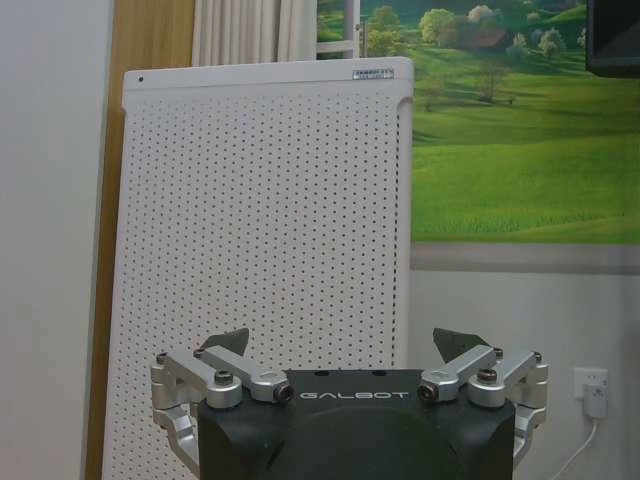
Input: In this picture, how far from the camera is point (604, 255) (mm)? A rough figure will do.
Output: 1076
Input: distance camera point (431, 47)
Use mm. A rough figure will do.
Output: 1182
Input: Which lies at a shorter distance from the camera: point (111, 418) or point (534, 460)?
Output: point (111, 418)
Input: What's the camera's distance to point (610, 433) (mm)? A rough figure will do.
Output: 1050
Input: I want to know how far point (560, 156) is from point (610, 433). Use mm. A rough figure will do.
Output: 767
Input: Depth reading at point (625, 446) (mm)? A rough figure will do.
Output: 1043
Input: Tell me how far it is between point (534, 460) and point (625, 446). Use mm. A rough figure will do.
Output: 233
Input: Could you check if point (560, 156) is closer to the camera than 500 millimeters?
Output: no
